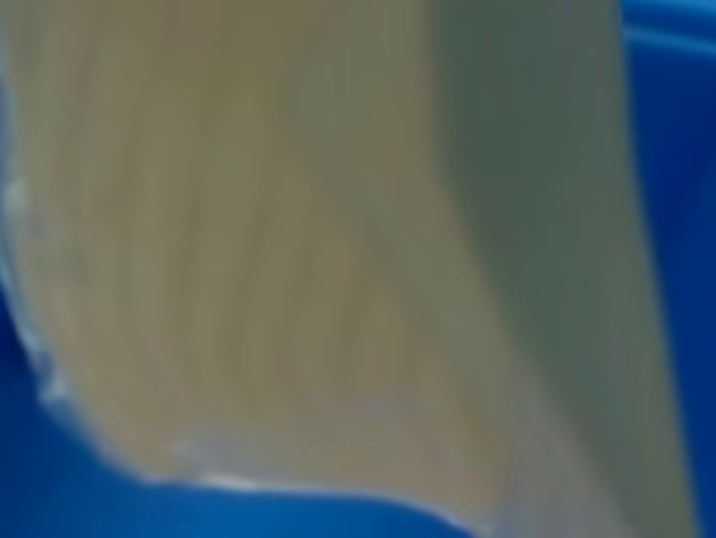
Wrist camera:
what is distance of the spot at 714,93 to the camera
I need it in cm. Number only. 30.3
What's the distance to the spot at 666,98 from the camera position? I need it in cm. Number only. 30.6
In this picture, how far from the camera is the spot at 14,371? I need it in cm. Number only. 36.9
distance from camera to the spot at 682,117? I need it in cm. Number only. 30.9
